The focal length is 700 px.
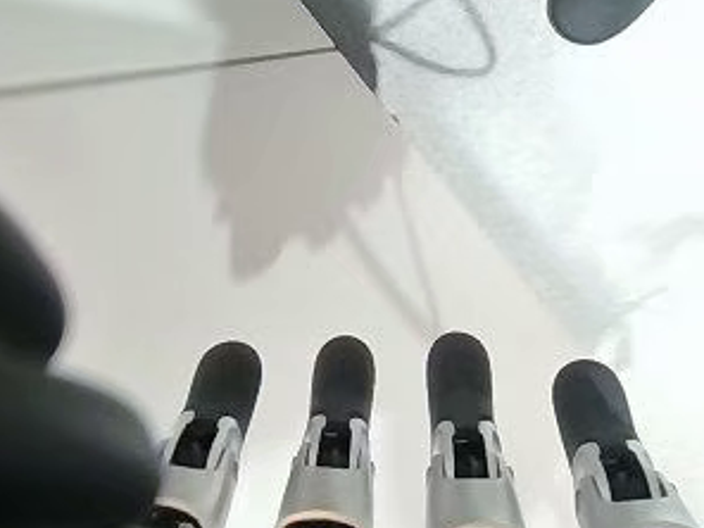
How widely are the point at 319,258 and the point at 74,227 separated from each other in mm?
109

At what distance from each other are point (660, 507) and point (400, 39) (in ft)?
1.54

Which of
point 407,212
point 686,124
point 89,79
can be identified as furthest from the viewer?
point 686,124

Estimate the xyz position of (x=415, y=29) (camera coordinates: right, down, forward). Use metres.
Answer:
(0.044, -0.159, 0.519)

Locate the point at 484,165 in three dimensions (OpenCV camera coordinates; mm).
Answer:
(95, -69, 528)

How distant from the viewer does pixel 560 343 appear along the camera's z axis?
1.491ft

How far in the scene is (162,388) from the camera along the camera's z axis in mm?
165

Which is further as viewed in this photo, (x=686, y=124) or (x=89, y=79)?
(x=686, y=124)

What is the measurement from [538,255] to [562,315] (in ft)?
0.17

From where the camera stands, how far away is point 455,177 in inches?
21.10

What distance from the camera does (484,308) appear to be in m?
0.39

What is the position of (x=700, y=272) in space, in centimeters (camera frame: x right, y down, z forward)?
(24.8, 0.7, 51.1)

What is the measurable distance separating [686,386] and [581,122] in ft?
0.69

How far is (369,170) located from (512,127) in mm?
185

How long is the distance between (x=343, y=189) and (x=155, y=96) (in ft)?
0.34

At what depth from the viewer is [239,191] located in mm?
253

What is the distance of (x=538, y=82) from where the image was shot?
50.9 cm

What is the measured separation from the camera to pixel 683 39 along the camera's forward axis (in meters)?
0.48

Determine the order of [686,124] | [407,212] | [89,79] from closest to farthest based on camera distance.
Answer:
[89,79], [407,212], [686,124]

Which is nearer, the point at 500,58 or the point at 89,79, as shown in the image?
the point at 89,79

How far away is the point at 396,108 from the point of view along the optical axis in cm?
53.5

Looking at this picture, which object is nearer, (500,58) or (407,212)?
(407,212)

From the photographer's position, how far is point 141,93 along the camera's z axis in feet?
0.80
